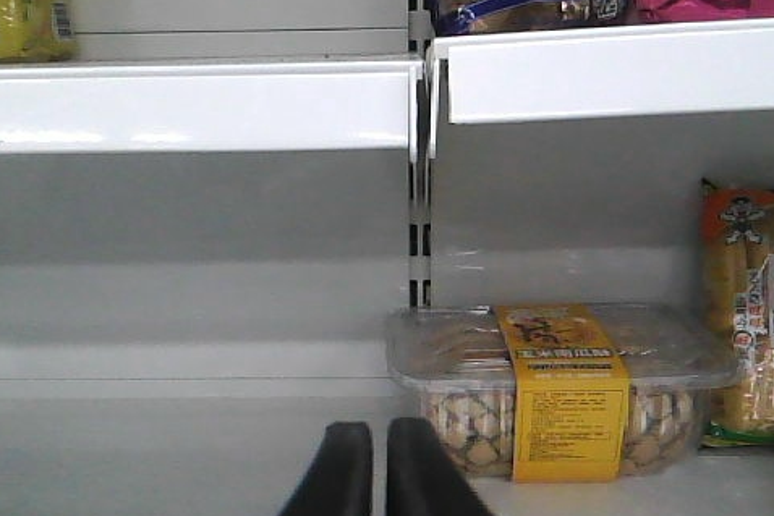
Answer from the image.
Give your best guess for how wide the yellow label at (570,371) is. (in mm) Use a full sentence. The true width of the yellow label at (570,371) is 72 mm.
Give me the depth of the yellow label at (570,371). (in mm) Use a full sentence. The yellow label at (570,371) is at a depth of 529 mm.
